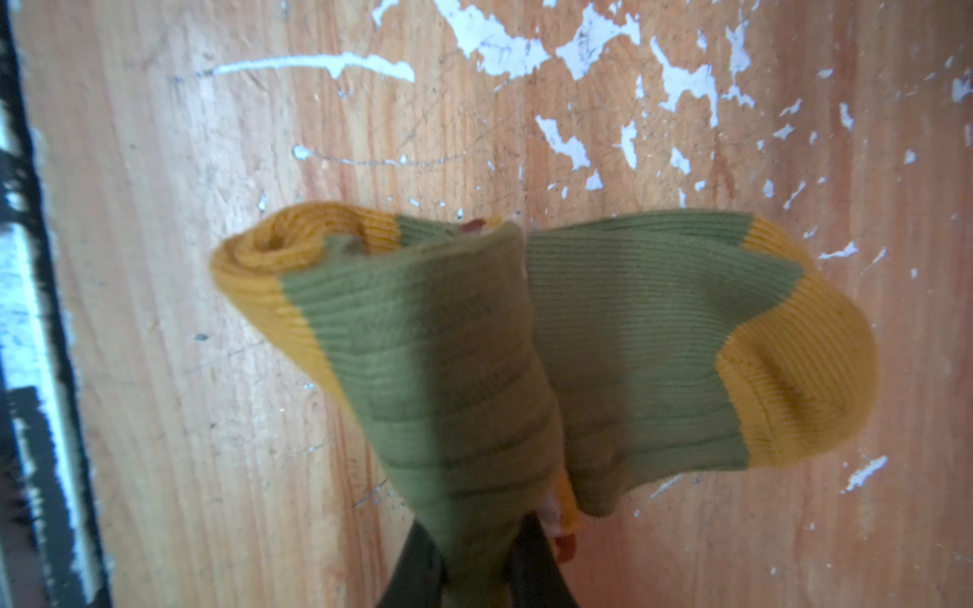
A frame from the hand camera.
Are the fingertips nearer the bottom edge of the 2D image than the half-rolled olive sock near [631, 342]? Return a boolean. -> True.
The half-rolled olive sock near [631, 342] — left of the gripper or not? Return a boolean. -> false
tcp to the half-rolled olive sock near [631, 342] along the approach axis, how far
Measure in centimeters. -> That'd be 3.1 cm.
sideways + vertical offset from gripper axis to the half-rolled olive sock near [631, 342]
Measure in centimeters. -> Go 5.3 cm right and 2.3 cm up.
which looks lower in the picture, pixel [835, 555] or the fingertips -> In the picture, pixel [835, 555] appears lower than the fingertips.
